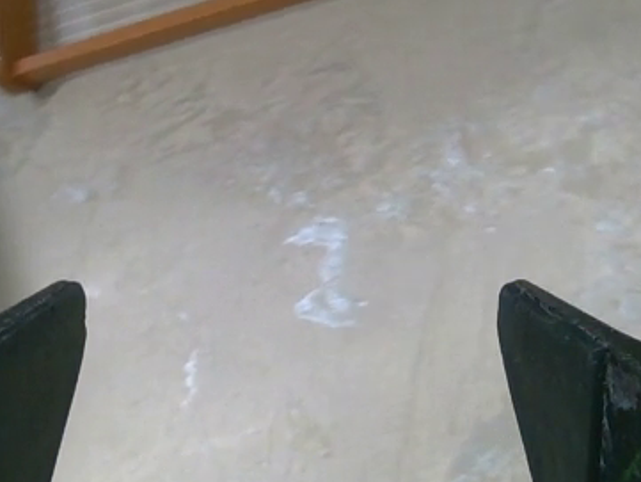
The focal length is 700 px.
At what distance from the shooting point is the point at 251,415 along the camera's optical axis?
1.186 ft

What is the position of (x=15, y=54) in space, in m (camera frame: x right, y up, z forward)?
(-0.188, 0.115, 0.419)

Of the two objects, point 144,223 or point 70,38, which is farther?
point 70,38

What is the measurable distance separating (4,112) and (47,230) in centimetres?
9.0

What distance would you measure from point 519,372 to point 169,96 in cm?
32.2

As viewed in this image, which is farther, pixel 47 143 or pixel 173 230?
pixel 47 143

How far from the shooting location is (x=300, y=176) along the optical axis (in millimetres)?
381

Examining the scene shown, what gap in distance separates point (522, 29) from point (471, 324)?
15.7 cm

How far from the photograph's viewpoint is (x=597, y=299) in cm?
33.1

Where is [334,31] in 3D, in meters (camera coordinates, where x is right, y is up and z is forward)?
(0.008, 0.119, 0.394)

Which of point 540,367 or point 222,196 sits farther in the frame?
point 222,196

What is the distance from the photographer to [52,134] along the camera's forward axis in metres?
0.429

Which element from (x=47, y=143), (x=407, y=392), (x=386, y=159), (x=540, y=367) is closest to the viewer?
(x=540, y=367)

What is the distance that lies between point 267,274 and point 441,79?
14.0 centimetres

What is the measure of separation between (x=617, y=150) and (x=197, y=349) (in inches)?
9.31

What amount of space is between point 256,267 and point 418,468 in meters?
0.131

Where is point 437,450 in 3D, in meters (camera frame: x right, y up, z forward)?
(0.055, -0.099, 0.335)

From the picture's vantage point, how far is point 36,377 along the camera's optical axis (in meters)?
0.121

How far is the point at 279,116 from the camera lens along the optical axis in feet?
1.286

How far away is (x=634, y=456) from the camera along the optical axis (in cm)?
9.3

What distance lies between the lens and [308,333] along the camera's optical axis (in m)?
0.363

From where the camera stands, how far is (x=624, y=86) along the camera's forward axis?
348 millimetres

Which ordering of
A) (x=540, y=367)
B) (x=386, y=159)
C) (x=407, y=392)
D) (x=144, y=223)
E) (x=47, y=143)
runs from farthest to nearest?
1. (x=47, y=143)
2. (x=144, y=223)
3. (x=386, y=159)
4. (x=407, y=392)
5. (x=540, y=367)
